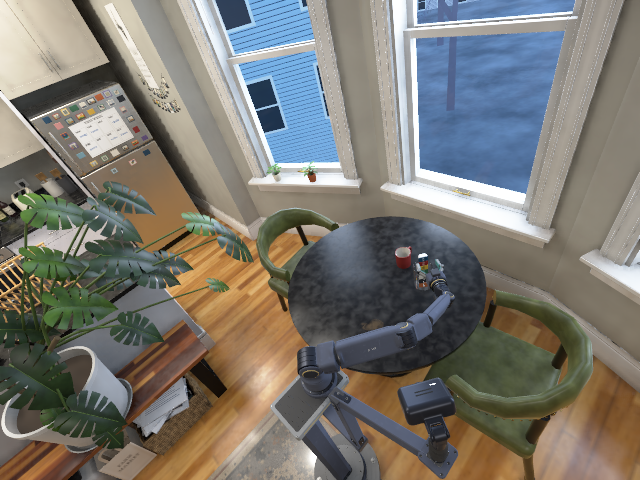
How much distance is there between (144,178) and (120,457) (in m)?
2.394

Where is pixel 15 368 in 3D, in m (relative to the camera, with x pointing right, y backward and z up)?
(-1.295, -1.351, -0.547)

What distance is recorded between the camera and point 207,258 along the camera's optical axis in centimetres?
342.1

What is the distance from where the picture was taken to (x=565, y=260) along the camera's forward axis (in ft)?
5.944

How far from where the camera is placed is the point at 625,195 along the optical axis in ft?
4.510

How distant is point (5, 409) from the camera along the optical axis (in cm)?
157.3

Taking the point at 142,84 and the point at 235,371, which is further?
the point at 142,84

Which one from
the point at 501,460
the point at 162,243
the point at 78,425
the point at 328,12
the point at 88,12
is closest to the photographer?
the point at 78,425

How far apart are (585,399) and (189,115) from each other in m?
3.243

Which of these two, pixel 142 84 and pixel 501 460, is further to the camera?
pixel 142 84

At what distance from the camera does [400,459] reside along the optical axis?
174.1 centimetres

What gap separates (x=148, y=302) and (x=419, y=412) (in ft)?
6.508

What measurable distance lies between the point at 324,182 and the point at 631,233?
188.8 cm

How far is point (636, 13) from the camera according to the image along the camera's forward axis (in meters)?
1.082

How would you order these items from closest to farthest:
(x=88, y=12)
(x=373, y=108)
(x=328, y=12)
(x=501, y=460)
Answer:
(x=501, y=460)
(x=328, y=12)
(x=373, y=108)
(x=88, y=12)

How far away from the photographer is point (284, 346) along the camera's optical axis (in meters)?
2.420

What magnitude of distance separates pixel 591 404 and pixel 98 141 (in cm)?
402.5

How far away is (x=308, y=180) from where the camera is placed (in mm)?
2739

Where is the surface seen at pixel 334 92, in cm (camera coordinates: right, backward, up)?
(9.7, -213.4, 99.1)

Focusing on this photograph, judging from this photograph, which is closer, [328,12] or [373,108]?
[328,12]

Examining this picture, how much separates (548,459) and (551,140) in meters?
1.574

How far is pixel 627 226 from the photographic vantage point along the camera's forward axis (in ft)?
4.591

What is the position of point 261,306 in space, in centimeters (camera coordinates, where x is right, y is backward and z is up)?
(-50.8, -275.9, -57.8)
